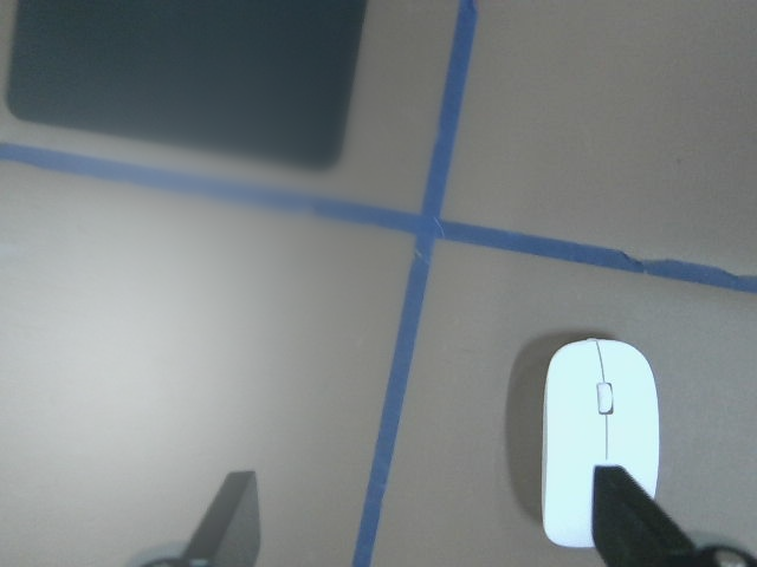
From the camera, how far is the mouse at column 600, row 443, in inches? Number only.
10.3
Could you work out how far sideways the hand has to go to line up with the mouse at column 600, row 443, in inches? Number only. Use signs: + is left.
-3.7
